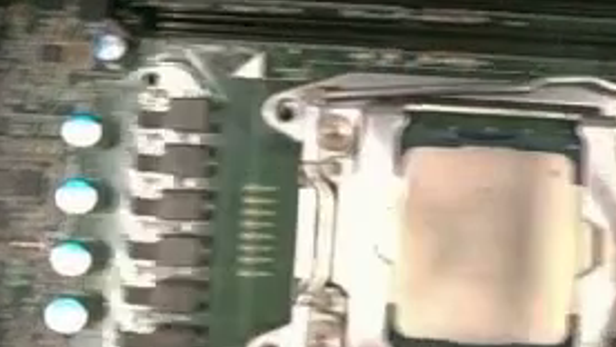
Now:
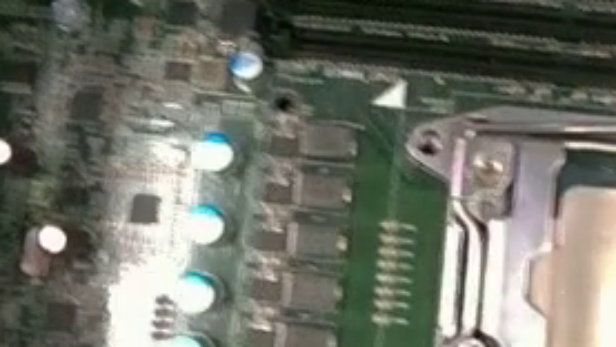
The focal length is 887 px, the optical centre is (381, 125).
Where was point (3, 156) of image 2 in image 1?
out of view
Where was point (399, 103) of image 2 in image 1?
[257, 74]
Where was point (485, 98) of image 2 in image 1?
[338, 66]
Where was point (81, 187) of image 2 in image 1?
out of view
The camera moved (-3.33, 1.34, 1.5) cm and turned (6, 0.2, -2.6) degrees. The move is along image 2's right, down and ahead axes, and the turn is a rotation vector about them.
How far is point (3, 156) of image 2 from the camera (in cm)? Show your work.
Same point in image 1: out of view, so can't triangulate
Estimated depth ≈ 17.6 cm
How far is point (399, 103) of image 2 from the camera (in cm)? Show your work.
Same point in image 1: (257, 74)
Lens distortion: small
With the camera's turn undone = (257, 74) rotated by (-6, -0.2, 2.6) degrees = (254, 161)
Disparity in x = 254 − 399 = -145 px
Pixels from centre = 254 − 381 = -127 px
Depth = (focal length × move right − pixels from centre × move ahead) / disparity = (887 × (-3.33) − (-127) × 1.5) / (-145) = (-2953.71 − (-190.5)) / (-145) = -2763.21 / (-145) = 19.1 cm
